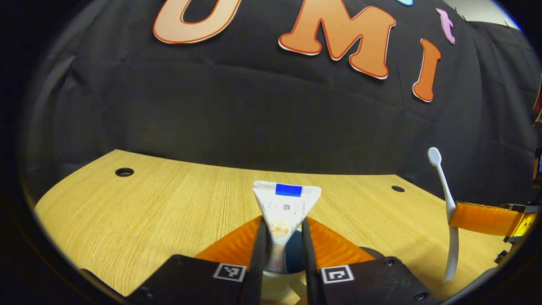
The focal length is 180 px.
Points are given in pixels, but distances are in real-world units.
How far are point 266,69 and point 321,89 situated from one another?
0.169 m

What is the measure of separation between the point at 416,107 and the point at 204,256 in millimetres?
819

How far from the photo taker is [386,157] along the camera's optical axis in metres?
0.617

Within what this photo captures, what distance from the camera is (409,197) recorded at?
1.570 feet

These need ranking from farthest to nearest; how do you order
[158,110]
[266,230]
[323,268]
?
[158,110] > [266,230] > [323,268]

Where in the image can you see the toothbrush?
(452, 253)

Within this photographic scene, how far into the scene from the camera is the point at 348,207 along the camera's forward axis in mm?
411

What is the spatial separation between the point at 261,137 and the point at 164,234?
0.384 metres

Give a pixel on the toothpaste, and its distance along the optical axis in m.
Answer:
(285, 205), 0.137 m

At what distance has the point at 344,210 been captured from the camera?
0.397 metres

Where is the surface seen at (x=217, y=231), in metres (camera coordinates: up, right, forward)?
(-0.159, -0.095, 0.282)

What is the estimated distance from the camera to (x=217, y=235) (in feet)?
0.889

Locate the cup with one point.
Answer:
(283, 287)

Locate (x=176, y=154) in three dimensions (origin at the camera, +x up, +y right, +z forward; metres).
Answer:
(-0.010, -0.303, 0.519)

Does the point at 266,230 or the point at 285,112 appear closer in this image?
the point at 266,230

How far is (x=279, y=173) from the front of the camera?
575 millimetres

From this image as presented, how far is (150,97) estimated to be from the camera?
1.407 feet

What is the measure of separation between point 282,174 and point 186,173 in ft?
0.959

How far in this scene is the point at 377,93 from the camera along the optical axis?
1.613 ft

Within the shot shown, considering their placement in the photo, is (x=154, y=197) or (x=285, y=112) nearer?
(x=154, y=197)
